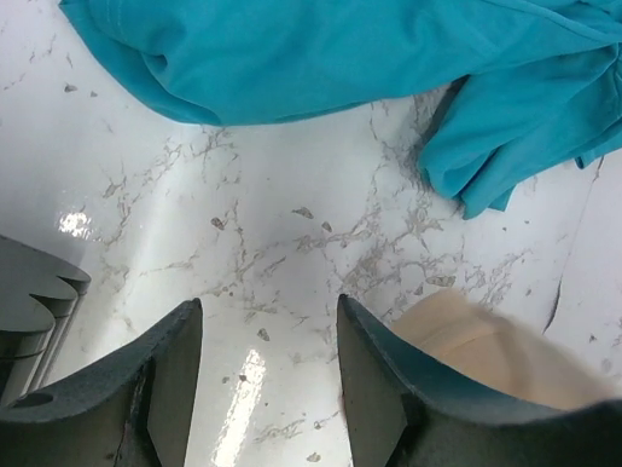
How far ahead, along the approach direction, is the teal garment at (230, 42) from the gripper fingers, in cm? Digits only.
18.2

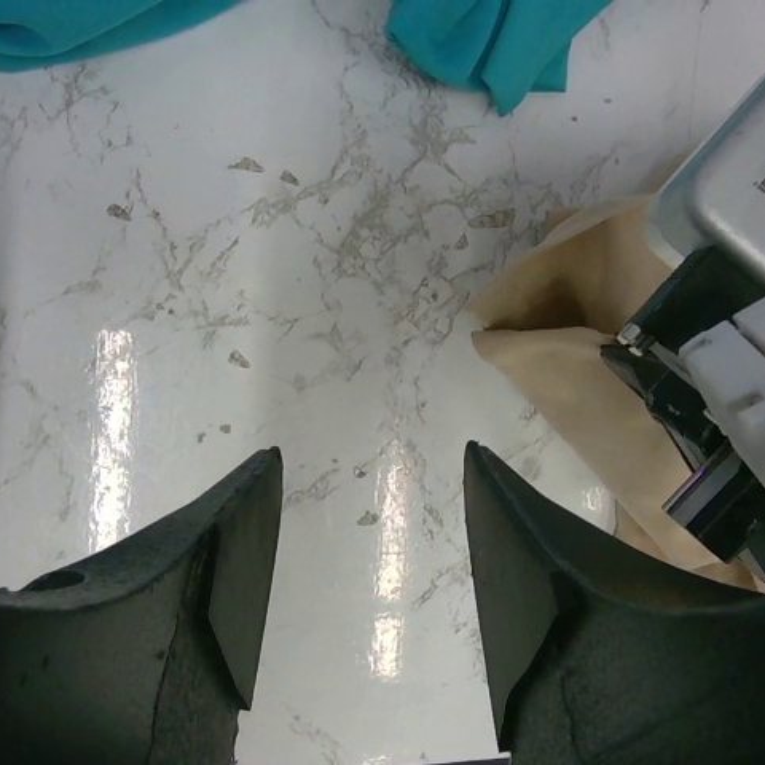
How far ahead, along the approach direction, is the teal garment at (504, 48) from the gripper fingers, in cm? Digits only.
22.4

